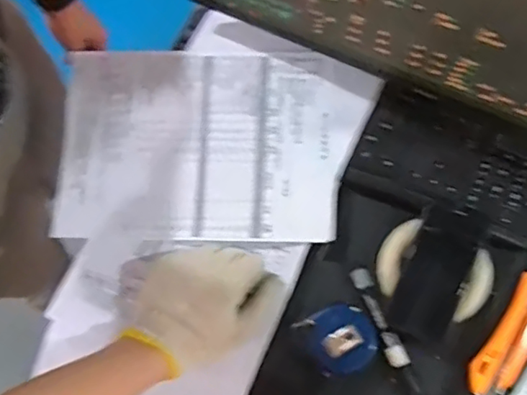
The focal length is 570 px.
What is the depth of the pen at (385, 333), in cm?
56.5
